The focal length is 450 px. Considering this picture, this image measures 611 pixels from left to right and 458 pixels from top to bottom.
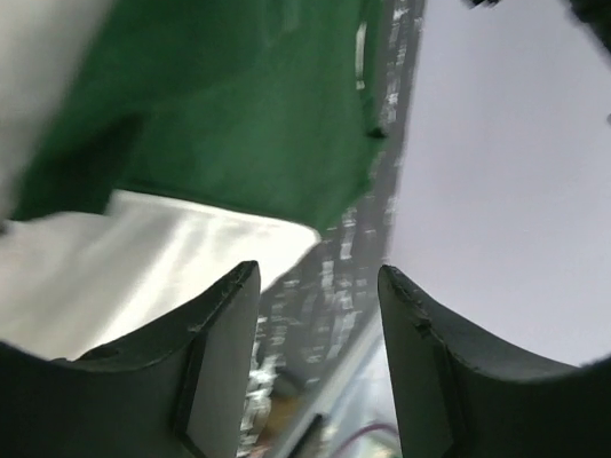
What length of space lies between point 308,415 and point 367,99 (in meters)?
0.312

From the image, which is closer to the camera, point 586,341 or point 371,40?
point 371,40

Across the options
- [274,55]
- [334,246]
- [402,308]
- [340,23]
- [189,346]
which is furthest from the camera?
[334,246]

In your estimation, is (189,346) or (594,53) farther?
(594,53)

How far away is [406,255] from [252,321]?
477 mm

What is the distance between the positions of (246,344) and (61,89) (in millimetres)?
89

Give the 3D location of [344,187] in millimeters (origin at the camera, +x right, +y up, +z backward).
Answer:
(29, 31, -325)

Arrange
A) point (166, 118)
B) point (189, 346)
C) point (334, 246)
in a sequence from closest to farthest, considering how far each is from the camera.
point (189, 346), point (166, 118), point (334, 246)

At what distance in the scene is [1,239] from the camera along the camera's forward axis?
12.3 centimetres

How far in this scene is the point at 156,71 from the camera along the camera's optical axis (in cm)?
13.7

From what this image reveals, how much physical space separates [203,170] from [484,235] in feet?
1.379

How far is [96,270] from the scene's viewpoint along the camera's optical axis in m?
0.142

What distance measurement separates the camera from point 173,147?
163mm

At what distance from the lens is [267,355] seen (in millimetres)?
322

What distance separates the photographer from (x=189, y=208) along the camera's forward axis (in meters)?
0.173

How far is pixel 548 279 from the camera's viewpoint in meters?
0.504

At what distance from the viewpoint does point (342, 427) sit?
595 mm

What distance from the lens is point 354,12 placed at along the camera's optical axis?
10.28 inches

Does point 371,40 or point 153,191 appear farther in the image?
point 371,40

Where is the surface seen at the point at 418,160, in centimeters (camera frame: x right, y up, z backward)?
(12.8, 7.7, -50.0)

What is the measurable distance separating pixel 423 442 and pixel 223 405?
4.3cm

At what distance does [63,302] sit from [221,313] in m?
0.065

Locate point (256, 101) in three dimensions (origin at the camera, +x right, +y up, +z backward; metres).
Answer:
(-0.022, 0.058, -0.204)
